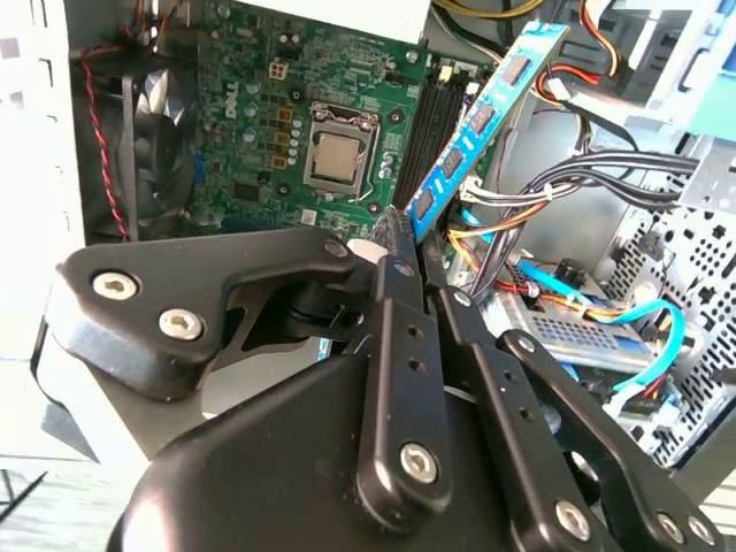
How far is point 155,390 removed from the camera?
0.070m

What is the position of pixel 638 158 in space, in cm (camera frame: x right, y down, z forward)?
(16.3, -6.9, 27.1)

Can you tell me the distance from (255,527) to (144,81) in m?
0.221

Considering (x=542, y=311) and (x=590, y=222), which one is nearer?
(x=542, y=311)

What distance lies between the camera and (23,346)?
437 mm

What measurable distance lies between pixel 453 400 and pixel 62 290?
74 millimetres

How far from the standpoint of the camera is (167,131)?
0.824ft

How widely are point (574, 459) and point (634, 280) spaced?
1.098 feet

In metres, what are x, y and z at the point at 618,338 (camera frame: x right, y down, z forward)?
(0.181, 0.048, 0.326)

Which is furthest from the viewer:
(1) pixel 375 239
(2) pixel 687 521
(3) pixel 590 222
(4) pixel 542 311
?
(3) pixel 590 222

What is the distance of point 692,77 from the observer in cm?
19.0

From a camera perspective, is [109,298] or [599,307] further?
[599,307]

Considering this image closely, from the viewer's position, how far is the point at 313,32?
1.021ft

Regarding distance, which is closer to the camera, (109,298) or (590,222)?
(109,298)

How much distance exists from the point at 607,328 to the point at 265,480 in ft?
1.104

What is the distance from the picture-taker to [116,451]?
0.067m

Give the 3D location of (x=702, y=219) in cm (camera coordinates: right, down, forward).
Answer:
(24.3, -3.8, 32.6)

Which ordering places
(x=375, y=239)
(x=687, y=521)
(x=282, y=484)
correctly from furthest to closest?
(x=375, y=239), (x=687, y=521), (x=282, y=484)

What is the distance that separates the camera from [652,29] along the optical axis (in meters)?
0.314

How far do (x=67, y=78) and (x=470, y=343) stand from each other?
7.49 inches

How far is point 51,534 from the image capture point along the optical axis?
6.642ft

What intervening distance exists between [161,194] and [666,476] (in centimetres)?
27.0

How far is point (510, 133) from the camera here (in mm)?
352
